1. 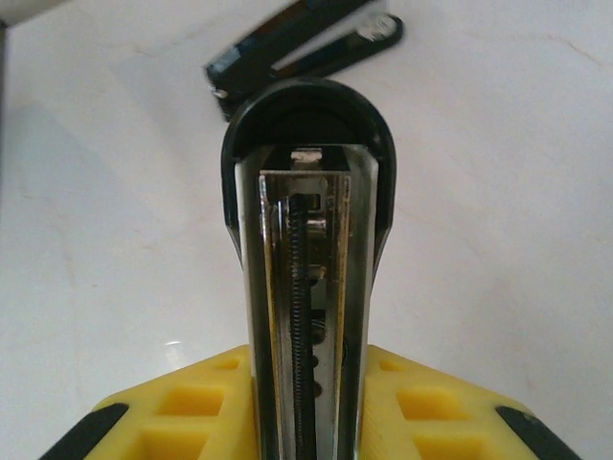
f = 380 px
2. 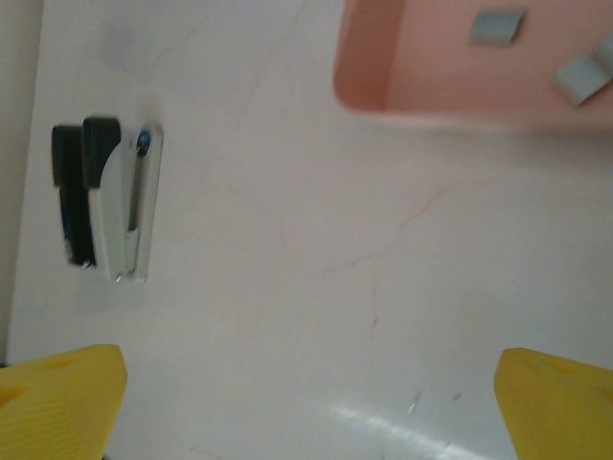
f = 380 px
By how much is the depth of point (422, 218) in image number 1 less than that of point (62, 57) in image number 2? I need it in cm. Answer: 35.3 cm
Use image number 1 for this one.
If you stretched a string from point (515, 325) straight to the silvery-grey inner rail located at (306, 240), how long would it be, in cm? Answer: 15.0 cm
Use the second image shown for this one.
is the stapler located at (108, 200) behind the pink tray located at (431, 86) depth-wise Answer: yes
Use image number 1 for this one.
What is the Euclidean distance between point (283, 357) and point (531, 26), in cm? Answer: 30.2 cm
